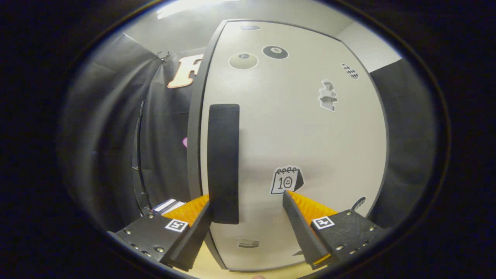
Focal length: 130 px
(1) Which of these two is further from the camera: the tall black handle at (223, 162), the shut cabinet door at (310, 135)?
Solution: Of the tall black handle at (223, 162) and the shut cabinet door at (310, 135), the more remote from the camera is the shut cabinet door.
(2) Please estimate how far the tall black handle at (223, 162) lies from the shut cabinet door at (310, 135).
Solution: A straight line from the tall black handle at (223, 162) to the shut cabinet door at (310, 135) would be 0.116 meters long.
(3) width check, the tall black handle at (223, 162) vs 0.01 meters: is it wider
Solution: Yes
